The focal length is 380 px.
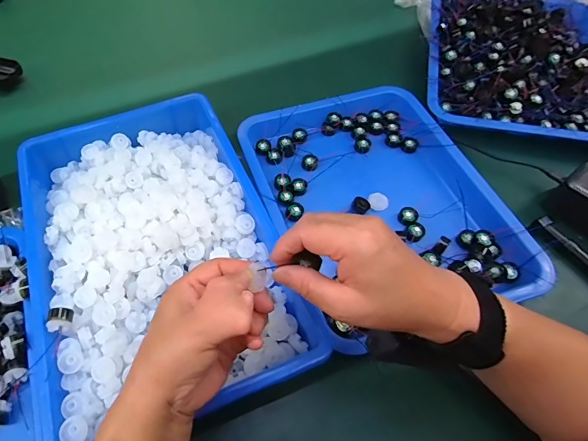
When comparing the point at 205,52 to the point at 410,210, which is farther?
the point at 205,52

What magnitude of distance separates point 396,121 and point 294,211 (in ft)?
0.715

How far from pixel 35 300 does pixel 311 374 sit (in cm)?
27.5

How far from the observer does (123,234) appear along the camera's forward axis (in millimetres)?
380

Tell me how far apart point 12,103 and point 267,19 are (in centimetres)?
51.7

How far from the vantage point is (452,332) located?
10.91 inches

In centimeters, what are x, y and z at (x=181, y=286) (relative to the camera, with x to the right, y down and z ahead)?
(-8.6, 4.9, 27.8)

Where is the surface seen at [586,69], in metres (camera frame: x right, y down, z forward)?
(0.405, -0.216, 0.596)

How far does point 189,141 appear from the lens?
502mm

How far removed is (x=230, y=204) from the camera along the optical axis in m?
0.420

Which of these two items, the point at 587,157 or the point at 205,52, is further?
the point at 205,52

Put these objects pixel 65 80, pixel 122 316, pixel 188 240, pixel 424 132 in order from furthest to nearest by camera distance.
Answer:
pixel 65 80, pixel 424 132, pixel 188 240, pixel 122 316

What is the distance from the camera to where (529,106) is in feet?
1.904

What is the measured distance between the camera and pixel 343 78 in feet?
2.051

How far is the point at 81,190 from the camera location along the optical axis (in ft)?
1.335

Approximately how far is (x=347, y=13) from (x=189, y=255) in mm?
624

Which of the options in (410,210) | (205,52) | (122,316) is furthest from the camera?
(205,52)

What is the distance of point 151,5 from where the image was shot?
76.3 cm

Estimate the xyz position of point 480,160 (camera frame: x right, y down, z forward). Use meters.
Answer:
(0.245, -0.083, 0.553)

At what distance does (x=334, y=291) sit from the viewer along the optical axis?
0.880 feet

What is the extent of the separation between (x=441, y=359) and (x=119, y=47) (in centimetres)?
72.8

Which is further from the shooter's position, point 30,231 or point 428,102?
point 428,102

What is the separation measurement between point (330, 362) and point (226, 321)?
178mm
